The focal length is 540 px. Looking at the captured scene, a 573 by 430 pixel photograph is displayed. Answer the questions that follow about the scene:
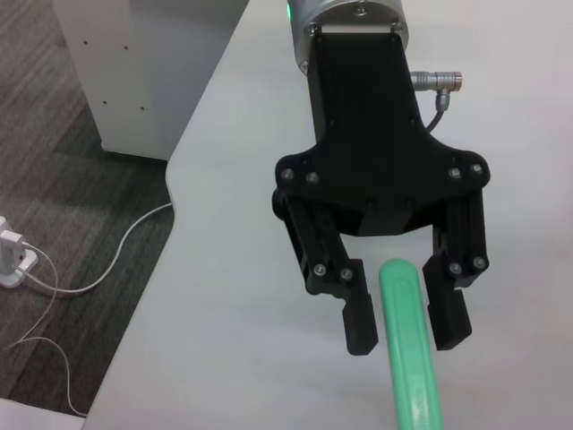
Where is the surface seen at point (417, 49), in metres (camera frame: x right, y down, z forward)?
(0.115, -0.153, 0.502)

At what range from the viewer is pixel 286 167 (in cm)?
20.9

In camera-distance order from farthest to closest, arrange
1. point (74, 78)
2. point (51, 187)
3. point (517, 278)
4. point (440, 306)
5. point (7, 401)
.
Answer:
point (74, 78) → point (51, 187) → point (7, 401) → point (517, 278) → point (440, 306)

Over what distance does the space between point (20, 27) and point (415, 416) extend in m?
2.130

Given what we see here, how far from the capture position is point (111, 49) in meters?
1.172

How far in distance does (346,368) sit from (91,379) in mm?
945

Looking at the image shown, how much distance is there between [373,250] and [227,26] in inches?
32.31

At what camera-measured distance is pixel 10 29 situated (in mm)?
1913

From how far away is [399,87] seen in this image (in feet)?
0.742

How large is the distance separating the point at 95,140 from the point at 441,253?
4.911 ft

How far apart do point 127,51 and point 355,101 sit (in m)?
1.060

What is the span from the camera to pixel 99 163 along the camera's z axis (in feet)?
4.891

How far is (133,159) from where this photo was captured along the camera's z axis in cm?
150.5

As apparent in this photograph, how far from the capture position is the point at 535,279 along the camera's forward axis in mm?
336

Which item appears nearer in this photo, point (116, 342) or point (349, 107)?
point (349, 107)

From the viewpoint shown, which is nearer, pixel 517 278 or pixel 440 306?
pixel 440 306

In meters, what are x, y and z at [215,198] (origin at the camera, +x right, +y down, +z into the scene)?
(-0.054, -0.012, 0.378)

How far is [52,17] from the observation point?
1964 mm

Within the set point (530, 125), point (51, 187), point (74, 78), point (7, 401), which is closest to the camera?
point (530, 125)

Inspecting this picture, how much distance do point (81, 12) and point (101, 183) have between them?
47.0 cm

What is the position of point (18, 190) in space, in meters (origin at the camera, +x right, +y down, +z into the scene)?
(-0.713, -0.067, 1.424)

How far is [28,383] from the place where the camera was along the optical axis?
109.2cm
